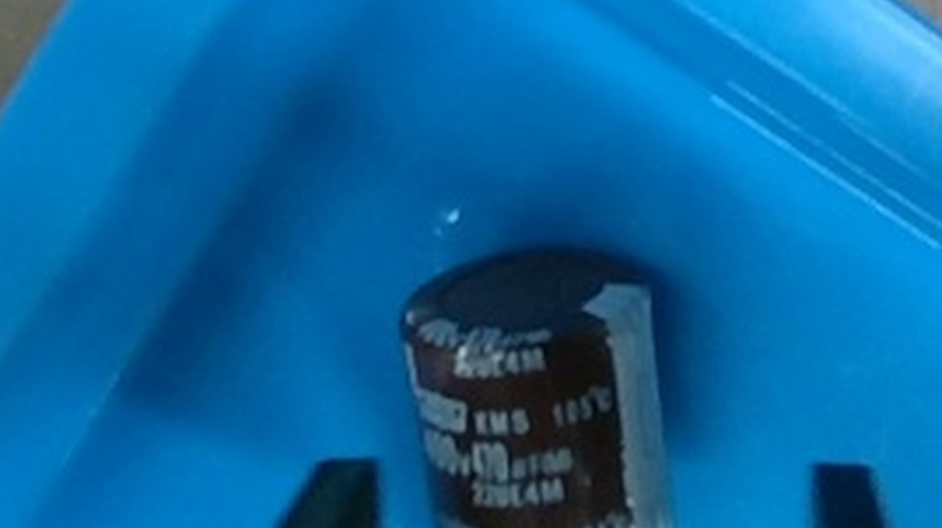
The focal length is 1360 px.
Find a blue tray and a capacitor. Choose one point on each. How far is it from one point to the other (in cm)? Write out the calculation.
Blue tray: pixel (428, 15), depth ~ 16.4 cm
Capacitor: pixel (530, 347), depth ~ 14.3 cm
Gap across the image ~ 3.9 cm
Depth gap = 16.4 - 14.3 = 2.1 cm
Distance = sqrt(gap across the image**2 + depth gap**2) = sqrt(3.9**2 + 2.1**2) = 4.4 cm
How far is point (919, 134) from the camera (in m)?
0.145
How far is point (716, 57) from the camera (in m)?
0.154
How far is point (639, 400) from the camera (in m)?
0.151
